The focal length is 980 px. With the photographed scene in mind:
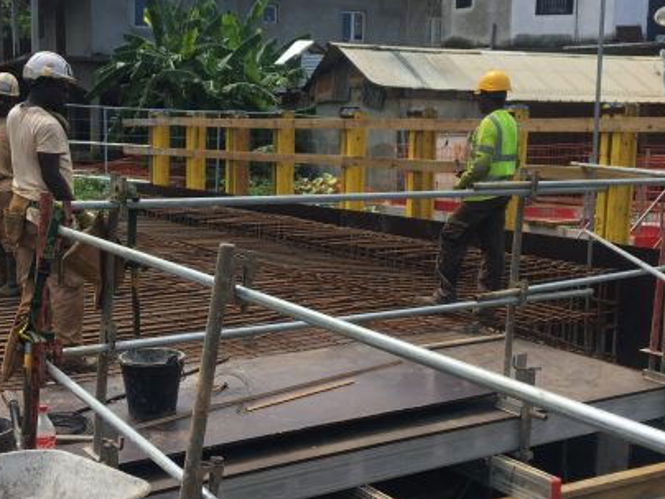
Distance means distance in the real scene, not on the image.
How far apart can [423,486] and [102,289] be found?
212cm

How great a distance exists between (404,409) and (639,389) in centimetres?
143

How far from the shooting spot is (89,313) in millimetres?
7151

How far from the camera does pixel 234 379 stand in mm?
5120

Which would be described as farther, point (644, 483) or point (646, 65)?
point (646, 65)

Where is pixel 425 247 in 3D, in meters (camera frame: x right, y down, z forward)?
(0.86, -0.01, 9.07)

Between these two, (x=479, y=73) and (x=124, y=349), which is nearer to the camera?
(x=124, y=349)

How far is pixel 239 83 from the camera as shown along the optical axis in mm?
22026

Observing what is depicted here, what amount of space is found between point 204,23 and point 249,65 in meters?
2.18

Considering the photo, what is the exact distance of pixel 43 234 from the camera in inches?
143

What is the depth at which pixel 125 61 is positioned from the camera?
74.2 ft

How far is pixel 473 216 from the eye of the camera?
251 inches

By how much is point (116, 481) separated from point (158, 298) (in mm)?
4359

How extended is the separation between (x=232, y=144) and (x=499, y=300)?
875 cm

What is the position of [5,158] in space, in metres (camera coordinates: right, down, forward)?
(-2.36, -0.65, 7.01)

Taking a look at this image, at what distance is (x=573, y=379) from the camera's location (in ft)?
17.8

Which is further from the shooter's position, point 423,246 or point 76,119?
point 76,119

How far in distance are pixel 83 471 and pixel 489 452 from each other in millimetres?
2382

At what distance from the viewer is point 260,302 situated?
97.4 inches

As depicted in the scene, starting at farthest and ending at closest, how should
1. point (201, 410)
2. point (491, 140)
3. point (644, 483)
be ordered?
point (491, 140)
point (644, 483)
point (201, 410)

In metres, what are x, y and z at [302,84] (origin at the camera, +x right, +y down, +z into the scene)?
(-0.81, -4.35, 25.89)

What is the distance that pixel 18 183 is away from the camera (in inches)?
208

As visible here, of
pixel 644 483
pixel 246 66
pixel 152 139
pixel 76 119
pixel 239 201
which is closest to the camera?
pixel 239 201
